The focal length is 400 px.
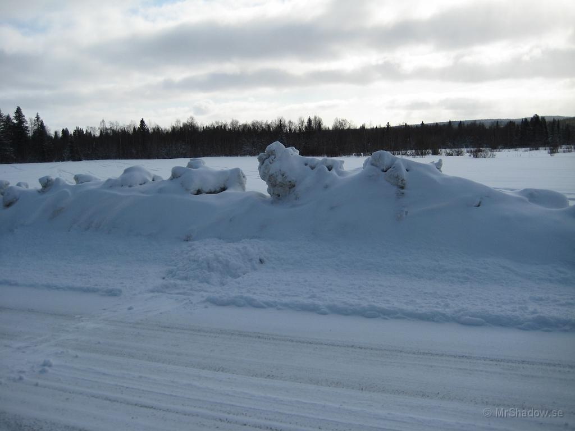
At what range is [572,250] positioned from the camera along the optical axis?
6129 mm

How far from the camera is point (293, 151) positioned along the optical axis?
9.69 meters

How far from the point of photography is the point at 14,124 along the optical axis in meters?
65.9

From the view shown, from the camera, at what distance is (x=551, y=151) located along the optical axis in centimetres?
4150

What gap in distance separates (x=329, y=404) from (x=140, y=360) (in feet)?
6.47

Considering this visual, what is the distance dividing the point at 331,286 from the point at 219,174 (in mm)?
5483

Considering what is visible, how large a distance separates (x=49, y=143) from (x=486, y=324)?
7911cm

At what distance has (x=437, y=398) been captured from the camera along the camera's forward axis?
3.29 meters

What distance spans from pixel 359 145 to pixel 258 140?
19615mm

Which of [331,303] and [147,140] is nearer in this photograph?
[331,303]

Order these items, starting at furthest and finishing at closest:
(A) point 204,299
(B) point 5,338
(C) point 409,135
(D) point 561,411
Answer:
1. (C) point 409,135
2. (A) point 204,299
3. (B) point 5,338
4. (D) point 561,411

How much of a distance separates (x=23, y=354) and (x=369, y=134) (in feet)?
247

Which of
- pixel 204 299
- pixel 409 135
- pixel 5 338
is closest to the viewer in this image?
pixel 5 338

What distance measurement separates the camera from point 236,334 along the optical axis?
457cm

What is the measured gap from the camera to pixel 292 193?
8859mm

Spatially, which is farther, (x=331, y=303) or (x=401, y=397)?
(x=331, y=303)

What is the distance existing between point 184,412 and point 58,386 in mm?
1278

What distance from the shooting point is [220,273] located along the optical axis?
6.44 meters

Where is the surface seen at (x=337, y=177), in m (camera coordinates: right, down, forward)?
(1.12, -0.85, 8.82)

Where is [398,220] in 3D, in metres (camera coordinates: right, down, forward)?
(2.04, 0.10, 7.30)

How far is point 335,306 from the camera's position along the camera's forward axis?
5141 millimetres

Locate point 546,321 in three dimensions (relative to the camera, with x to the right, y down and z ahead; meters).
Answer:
(2.93, 1.20, 4.50)

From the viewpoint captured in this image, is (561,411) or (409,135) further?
(409,135)
